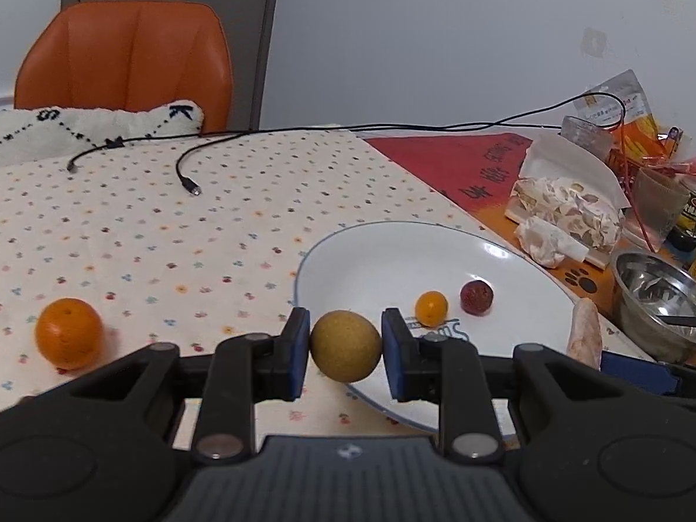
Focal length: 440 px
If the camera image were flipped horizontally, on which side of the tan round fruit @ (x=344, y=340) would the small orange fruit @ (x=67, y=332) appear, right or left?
right
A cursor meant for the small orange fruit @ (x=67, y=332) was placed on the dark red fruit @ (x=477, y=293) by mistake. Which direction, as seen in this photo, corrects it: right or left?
left
